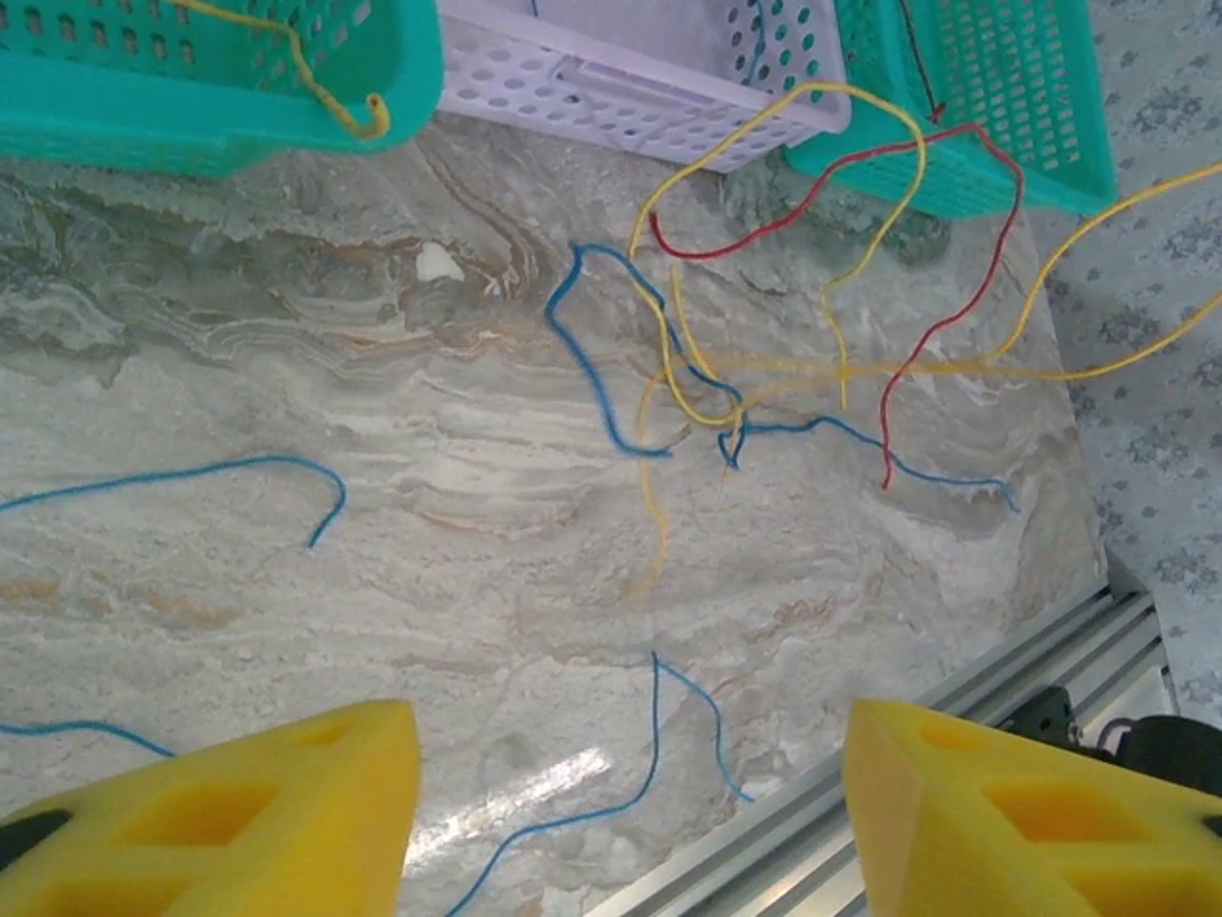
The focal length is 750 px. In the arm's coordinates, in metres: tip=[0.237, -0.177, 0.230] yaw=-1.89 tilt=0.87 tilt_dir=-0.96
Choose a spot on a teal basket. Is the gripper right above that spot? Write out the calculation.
Teal basket: pixel (125, 85)
Spot straight below the gripper: (280, 665)
Gap right in the image ≈ -0.066 m
Gap up in the image ≈ 0.134 m
Image right, in the arm's axes = (cos(yaw), sin(yaw)) = (cos(-1.89), sin(-1.89)) = (-0.314, -0.949)
Image up, in the arm's axes = (-sin(yaw), cos(yaw)) = (0.949, -0.314)
Move = gap right × image right + gap up × image up = -0.066 × (-0.314, -0.949) + 0.134 × (0.949, -0.314) = (0.148, 0.021) m
Target = tip + move = (0.237, -0.177) + (0.148, 0.021) = (0.385, -0.156) m
Distance to move = √(0.148² + 0.021²) = 0.149 m
Lined up (within 0.02 m)? 0.149 ≥ 0.02, so no
